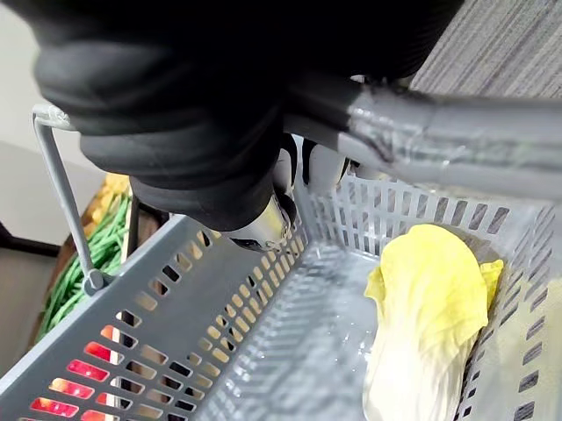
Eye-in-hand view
The point at (274, 353) to the point at (296, 391), how far in inches? Format: JSON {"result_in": 1.8}
The point at (169, 174) to the point at (155, 308), how far in inches? Format: JSON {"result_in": 7.3}
The point at (47, 374) to the point at (471, 251), how far in inches? Format: JSON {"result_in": 13.2}
What's the range from the camera to the point at (169, 174) in inches? Format: JSON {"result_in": 2.4}
